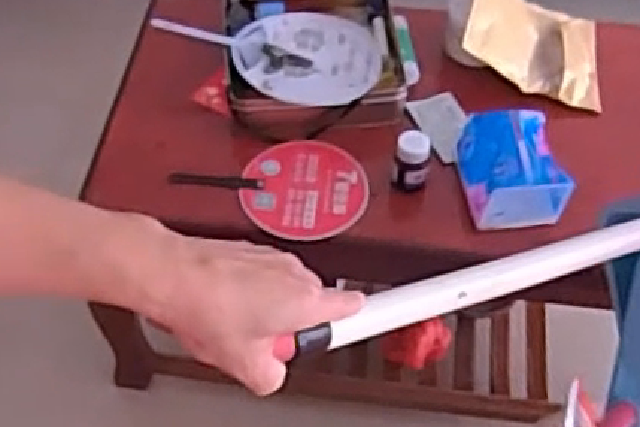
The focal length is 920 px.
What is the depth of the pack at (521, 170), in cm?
110.9
